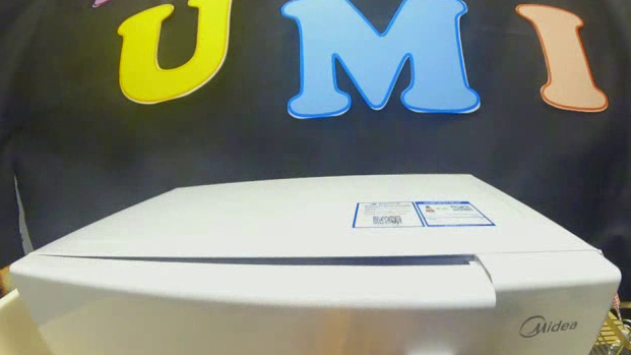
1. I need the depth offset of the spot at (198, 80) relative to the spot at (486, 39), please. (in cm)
~11.1 centimetres
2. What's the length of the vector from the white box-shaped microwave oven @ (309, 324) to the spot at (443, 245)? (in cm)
~7.2 centimetres
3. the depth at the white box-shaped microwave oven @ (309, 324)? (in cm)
~11.5 centimetres
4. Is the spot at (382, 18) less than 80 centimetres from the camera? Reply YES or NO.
YES
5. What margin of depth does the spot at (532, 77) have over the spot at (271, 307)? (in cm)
~39.0 centimetres
